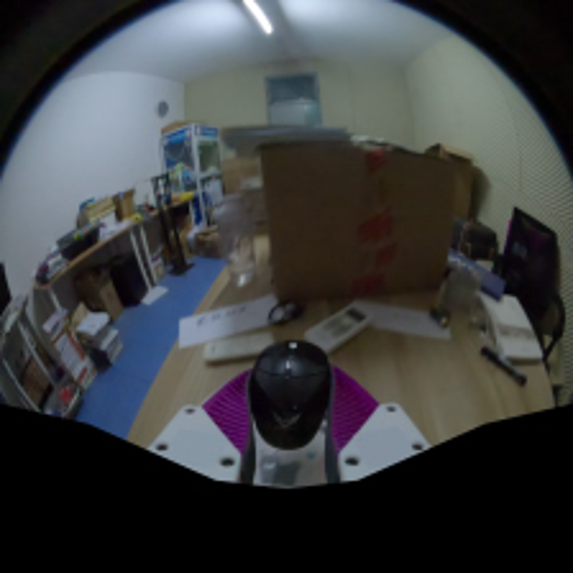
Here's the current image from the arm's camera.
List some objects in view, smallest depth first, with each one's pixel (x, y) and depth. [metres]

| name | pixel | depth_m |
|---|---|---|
| white remote control | [231, 349] | 0.359 |
| white remote control | [344, 326] | 0.377 |
| cardboard box | [344, 218] | 0.377 |
| white paper sheet | [384, 318] | 0.409 |
| white paper sheet | [223, 323] | 0.438 |
| clear plastic bottle | [231, 216] | 0.464 |
| cardboard box | [124, 203] | 1.806 |
| cardboard box | [208, 241] | 2.496 |

